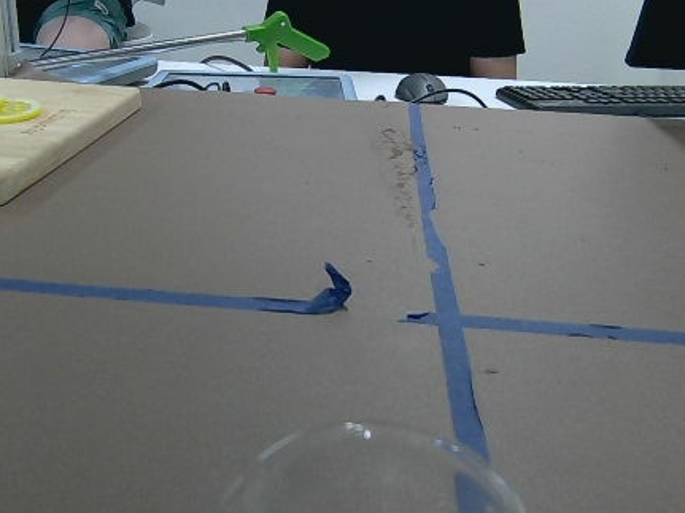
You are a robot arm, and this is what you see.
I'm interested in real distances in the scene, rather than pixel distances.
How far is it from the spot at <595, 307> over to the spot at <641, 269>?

That's roughly 5.7 cm.

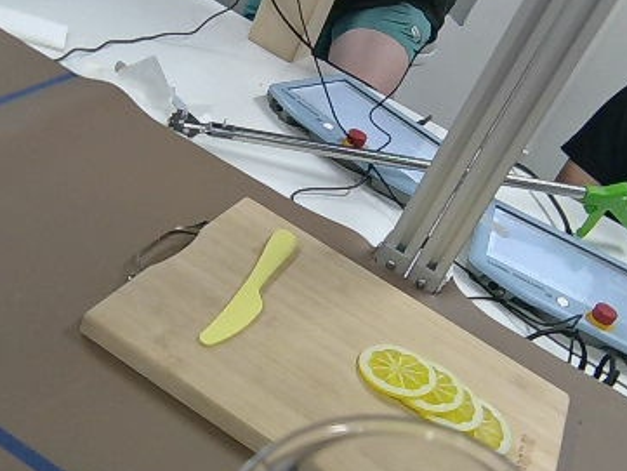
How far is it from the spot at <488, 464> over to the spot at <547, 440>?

That's roughly 39.1 cm.

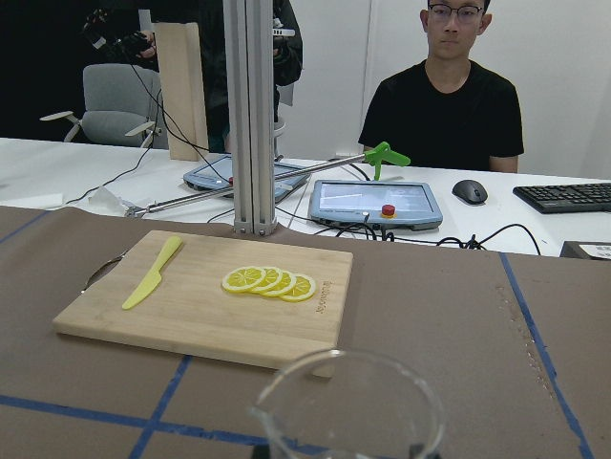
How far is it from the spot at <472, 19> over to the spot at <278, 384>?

That's roughly 128.6 cm.

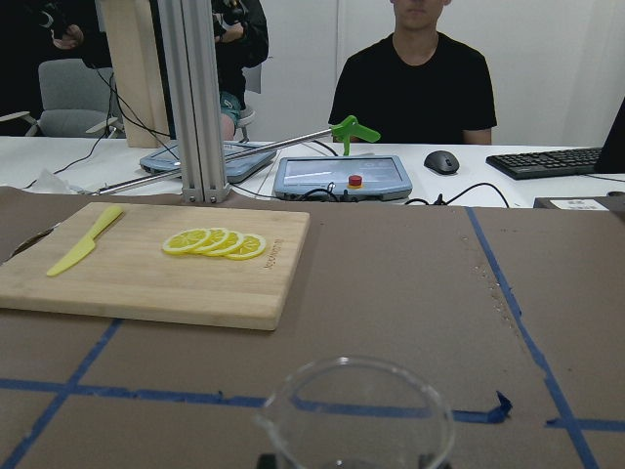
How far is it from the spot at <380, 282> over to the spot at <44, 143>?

That's roughly 132.0 cm.

